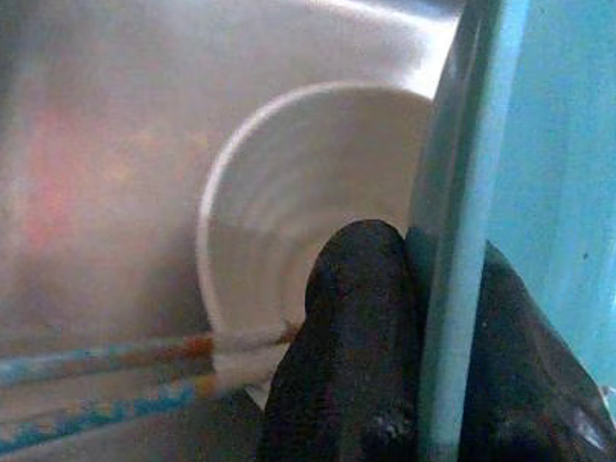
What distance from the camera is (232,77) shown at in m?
0.294

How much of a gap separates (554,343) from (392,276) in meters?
0.020

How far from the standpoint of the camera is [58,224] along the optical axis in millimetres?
240

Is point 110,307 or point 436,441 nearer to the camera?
point 436,441

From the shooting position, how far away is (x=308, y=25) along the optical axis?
324 mm

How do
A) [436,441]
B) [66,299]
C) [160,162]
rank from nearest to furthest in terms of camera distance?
1. [436,441]
2. [66,299]
3. [160,162]

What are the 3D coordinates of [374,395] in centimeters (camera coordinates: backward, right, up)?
(-5.8, 0.6, -1.5)

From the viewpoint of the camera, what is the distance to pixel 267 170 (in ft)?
0.933

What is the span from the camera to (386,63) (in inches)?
13.41

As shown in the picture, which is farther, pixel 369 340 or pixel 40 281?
pixel 40 281

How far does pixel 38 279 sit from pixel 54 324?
0.018 m

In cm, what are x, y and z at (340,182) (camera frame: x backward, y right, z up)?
(-30.4, 1.7, 2.4)

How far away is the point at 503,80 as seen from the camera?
0.192 feet

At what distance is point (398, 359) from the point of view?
0.063 metres

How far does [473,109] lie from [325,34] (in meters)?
0.283

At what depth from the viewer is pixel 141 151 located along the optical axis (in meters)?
0.260
